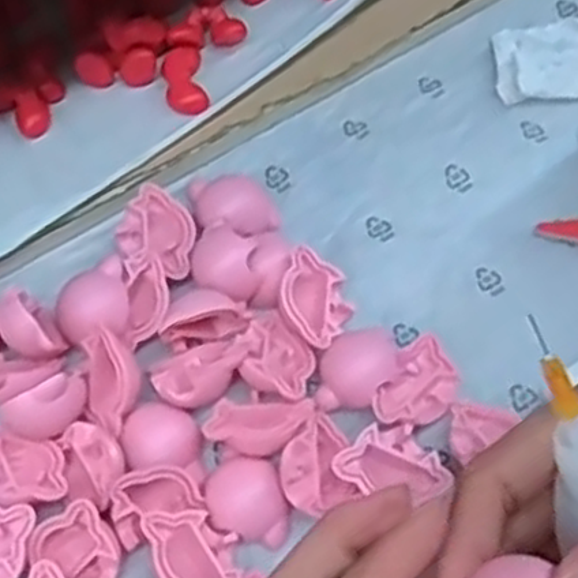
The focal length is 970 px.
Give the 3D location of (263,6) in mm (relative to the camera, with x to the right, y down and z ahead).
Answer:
(-11, -119, 403)

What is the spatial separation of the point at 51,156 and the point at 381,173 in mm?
128

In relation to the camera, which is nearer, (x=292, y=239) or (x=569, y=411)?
(x=569, y=411)

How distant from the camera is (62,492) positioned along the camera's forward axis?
31.0cm

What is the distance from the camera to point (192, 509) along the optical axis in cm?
31.5

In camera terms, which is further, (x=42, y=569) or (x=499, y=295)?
(x=499, y=295)

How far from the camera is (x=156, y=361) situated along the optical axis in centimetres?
34.4

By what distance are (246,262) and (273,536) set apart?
94 millimetres

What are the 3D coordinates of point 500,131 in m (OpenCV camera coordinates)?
(0.085, -0.063, 0.388)

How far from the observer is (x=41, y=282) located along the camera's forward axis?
0.358m

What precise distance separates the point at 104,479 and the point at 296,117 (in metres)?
0.169

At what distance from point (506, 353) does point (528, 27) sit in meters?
0.150

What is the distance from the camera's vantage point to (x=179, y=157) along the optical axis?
37.5cm

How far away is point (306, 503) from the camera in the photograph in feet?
1.023

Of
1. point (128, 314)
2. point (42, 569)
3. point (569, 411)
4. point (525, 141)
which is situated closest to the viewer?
point (569, 411)

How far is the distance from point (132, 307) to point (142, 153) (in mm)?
61

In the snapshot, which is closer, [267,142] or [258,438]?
[258,438]

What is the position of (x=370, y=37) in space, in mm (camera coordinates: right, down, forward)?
(33, -103, 393)

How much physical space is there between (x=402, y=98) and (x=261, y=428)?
154mm

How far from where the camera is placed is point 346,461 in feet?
1.031

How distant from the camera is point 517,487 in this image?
0.244 metres

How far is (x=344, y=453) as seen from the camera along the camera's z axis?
1.034 ft

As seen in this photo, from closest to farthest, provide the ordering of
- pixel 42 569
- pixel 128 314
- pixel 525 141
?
pixel 42 569, pixel 128 314, pixel 525 141
